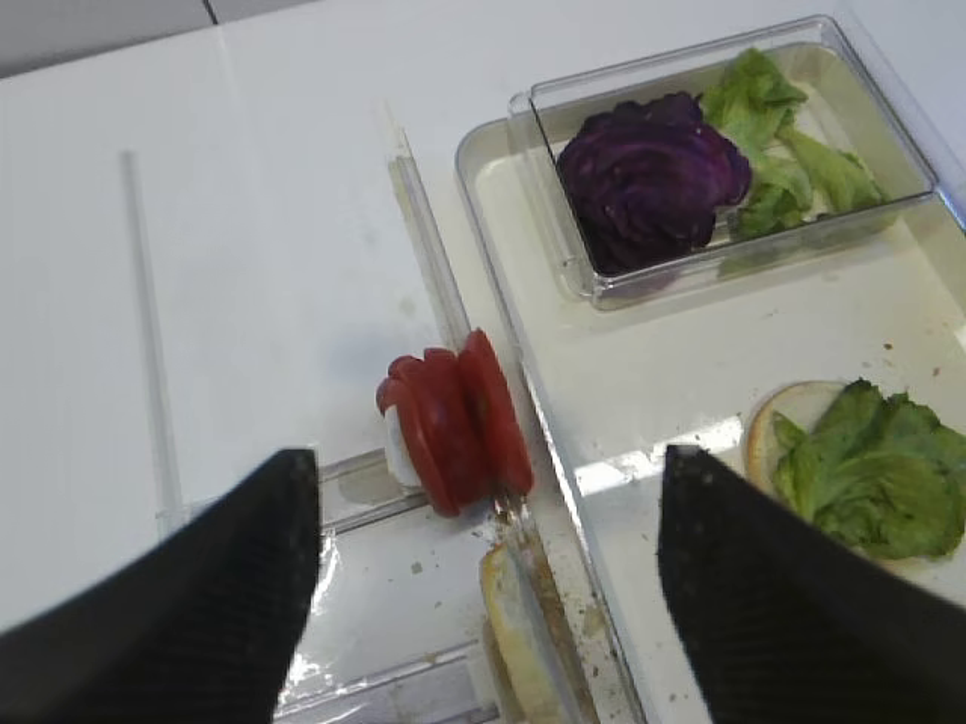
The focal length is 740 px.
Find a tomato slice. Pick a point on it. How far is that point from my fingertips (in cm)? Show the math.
Where the fingertips would meet: pixel (491, 496), depth ≈ 12.1 cm
Tomato slice: pixel (485, 383), depth ≈ 33.9 cm
Forward = object depth - fingertip depth = 33.9 - 12.1 = 21.8 cm
Right of the fingertips ≈ -0.1 cm
Down from the fingertips ≈ -0.1 cm
Straight-line distance = √(forward² + right² + down²) = √(21.8² + (-0.1)² + (-0.1)²) = 21.8 cm
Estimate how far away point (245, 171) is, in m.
0.47
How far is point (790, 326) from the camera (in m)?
0.41
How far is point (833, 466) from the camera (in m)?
0.34
